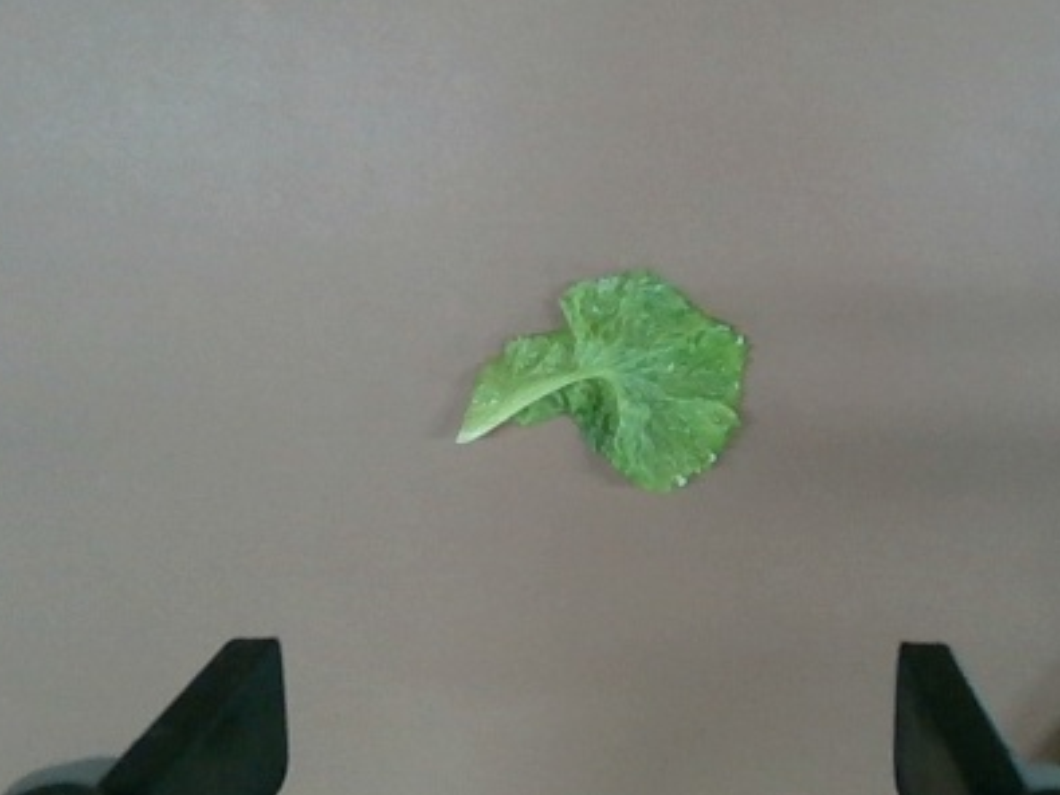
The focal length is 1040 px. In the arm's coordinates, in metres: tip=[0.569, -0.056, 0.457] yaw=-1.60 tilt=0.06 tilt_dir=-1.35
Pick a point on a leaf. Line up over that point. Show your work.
Leaf: pixel (642, 366)
Where the gripper would land: (597, 361)
Offset right in the image: about 0.026 m
Offset up in the image: about -0.004 m
Image right, in the arm's axes = (cos(yaw), sin(yaw)) = (cos(-1.60), sin(-1.60)) = (-0.029, -1.000)
Image up, in the arm's axes = (-sin(yaw), cos(yaw)) = (1.000, -0.029)
Move = offset right * image right + offset up * image up = 0.026 * (-0.029, -1.000) + (-0.004) * (1.000, -0.029) = (-0.005, -0.026) m
Goal = tip + move = (0.569, -0.056) + (-0.005, -0.026) = (0.564, -0.082) m
Length of the move = sqrt((-0.005)^2 + (-0.026)^2) = 0.026 m
Lined up to begin with (within 0.02 m)? 0.026 >= 0.02, so no
